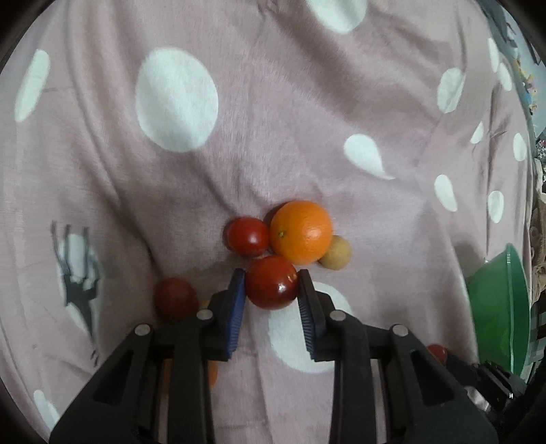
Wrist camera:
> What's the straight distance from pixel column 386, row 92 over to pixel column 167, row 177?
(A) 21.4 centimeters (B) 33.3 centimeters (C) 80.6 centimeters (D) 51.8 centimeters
A
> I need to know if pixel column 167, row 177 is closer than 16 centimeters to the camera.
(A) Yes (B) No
A
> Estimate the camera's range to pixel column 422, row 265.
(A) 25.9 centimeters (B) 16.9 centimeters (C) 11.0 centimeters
B
